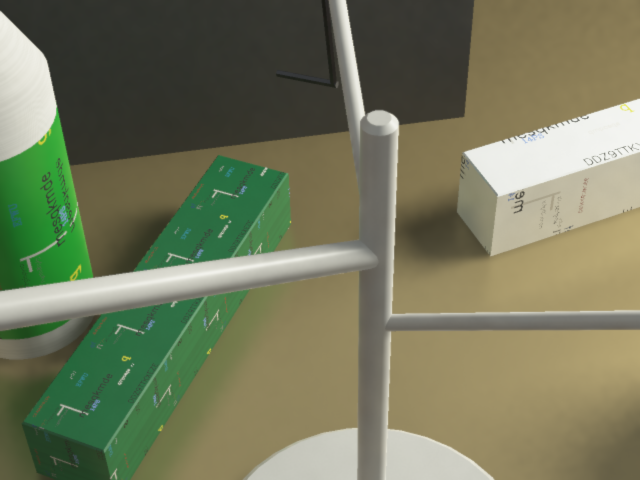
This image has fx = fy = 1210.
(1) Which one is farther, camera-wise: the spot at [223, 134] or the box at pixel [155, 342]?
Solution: The spot at [223, 134] is the farther one.
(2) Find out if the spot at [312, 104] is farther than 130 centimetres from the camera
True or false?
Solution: False.
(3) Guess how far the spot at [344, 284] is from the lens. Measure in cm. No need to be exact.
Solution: Looks like 63 centimetres.
